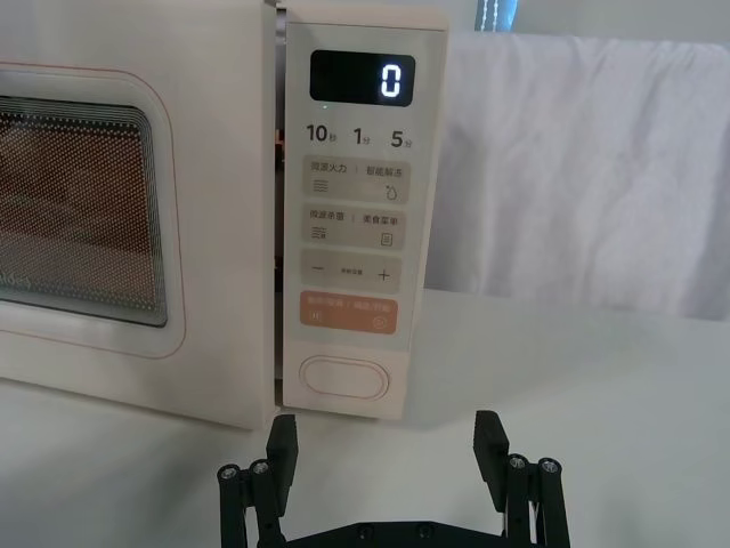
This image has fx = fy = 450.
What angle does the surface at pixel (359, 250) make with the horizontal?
89°
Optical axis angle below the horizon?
21°
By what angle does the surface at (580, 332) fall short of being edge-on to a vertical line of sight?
90°
